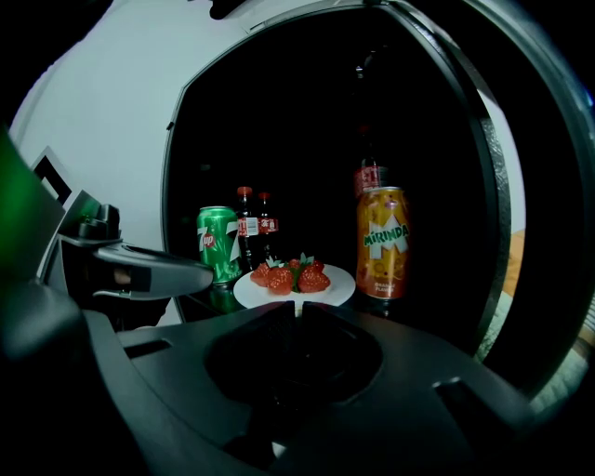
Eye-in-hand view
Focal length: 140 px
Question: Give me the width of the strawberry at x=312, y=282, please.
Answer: 0.028 m

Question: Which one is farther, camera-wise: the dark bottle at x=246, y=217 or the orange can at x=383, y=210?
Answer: the dark bottle

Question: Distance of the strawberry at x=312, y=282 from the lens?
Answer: 0.141 m

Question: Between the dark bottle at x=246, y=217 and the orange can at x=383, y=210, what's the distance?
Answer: 0.211 m

